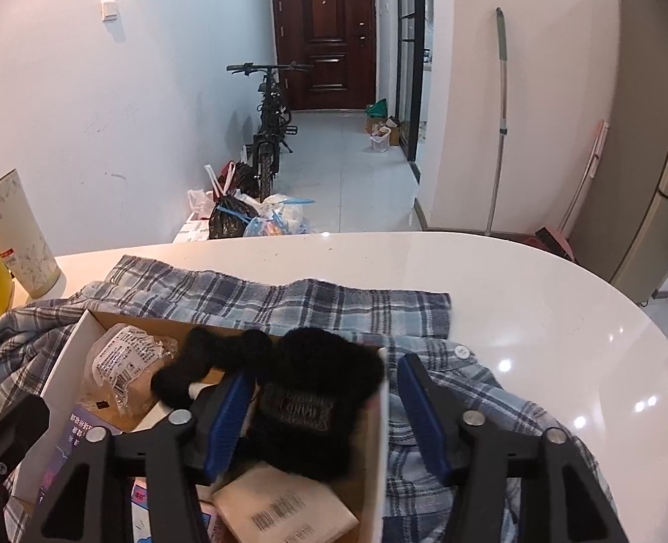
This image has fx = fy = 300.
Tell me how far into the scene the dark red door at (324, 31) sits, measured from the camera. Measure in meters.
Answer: Maybe 2.796m.
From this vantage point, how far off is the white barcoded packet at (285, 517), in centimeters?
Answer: The depth is 10.1cm.
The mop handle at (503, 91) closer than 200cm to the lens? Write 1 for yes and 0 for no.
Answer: 1
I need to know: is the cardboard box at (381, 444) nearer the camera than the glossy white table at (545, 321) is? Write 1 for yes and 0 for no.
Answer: 1
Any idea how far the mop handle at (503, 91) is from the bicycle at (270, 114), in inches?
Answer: 64.3in
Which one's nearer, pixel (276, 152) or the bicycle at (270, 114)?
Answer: Pixel (276, 152) is nearer the lens.
